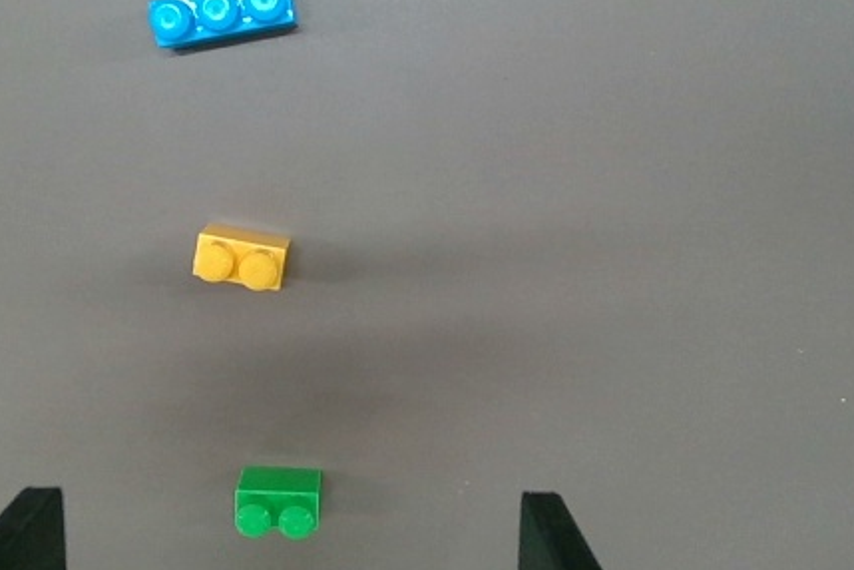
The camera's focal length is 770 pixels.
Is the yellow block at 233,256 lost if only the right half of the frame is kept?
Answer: yes
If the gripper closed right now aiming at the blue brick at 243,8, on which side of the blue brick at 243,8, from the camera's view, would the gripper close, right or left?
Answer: right
